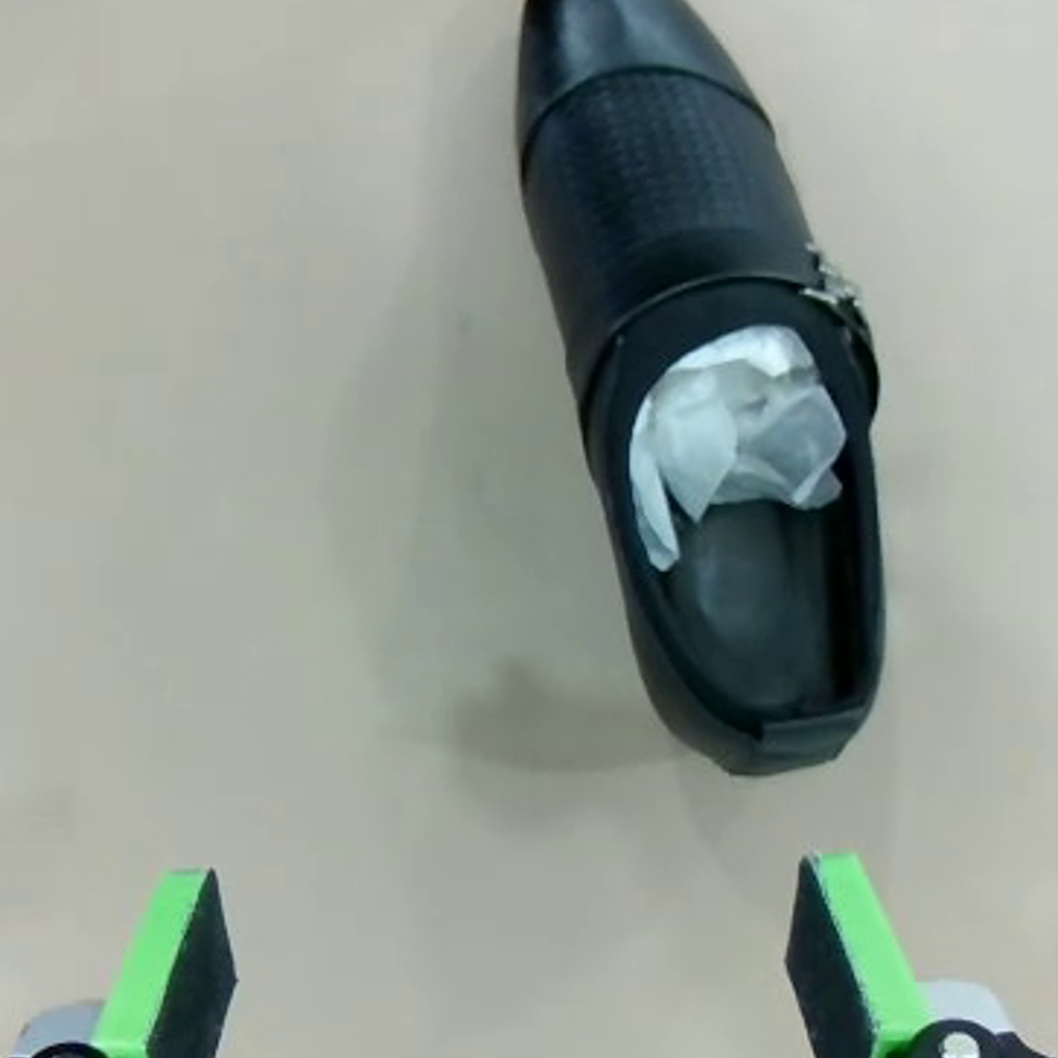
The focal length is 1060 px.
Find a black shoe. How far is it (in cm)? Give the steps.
Pixel: (665, 225)
Edge pixels: (572, 384), (858, 313)
Apparent span = √((858 − 572)² + (384 − 313)²) = 295 px
True span ≈ 7.8 cm
Depth = focal length × true span / apparent span = 1060 × 7.8 / 295 = 28.0 cm
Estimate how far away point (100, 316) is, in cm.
35.7
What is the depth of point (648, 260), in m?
0.266
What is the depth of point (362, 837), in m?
0.352
